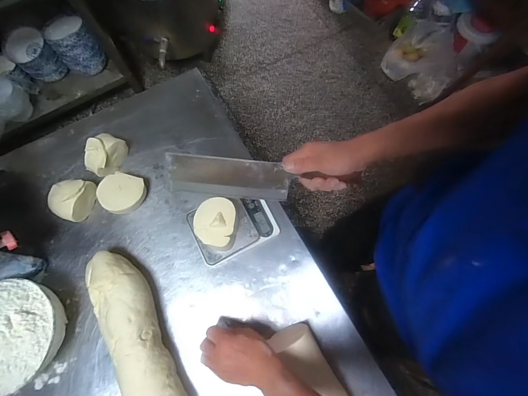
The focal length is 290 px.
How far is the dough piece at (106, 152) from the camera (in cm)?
68.5
